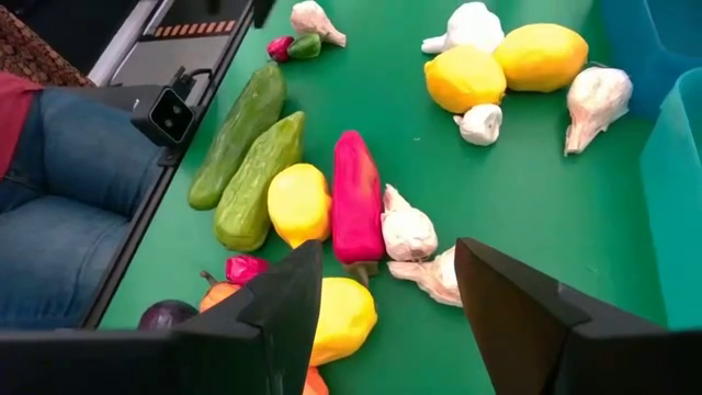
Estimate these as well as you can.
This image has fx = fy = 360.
In its own frame, the gripper should go toward the dark purple eggplant near (167, 313) by 5.3 inches to the left and 4.0 inches down.
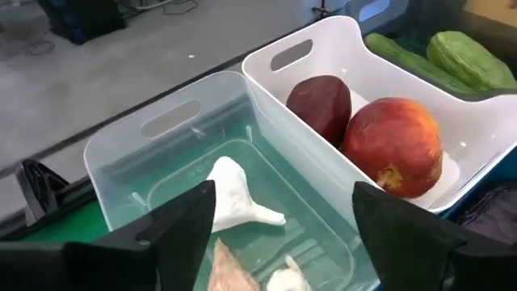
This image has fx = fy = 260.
In its own frame, the gripper should go toward the garlic bulb near (237, 210) by 1.1 inches to the left and 2.2 inches down.
